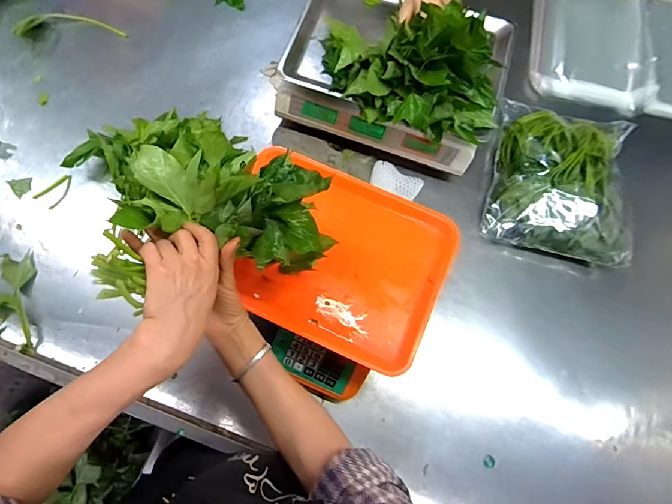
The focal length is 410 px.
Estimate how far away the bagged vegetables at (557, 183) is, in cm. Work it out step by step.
Endpoints: (482, 211), (631, 239)
Actual span ≈ 25.3 cm
Span in the image = sqrt((631 - 482)^2 + (239 - 211)^2) = 152 px
Distance = focal length * actual span / span in the image = 410 * 25.3 / 152 = 68.2 cm
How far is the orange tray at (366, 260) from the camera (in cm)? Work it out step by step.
Endpoints: (237, 260), (422, 337)
Actual span ≈ 27.6 cm
Span in the image = sqrt((422 - 237)^2 + (337 - 260)^2) = 200 px
Distance = focal length * actual span / span in the image = 410 * 27.6 / 200 = 56.6 cm
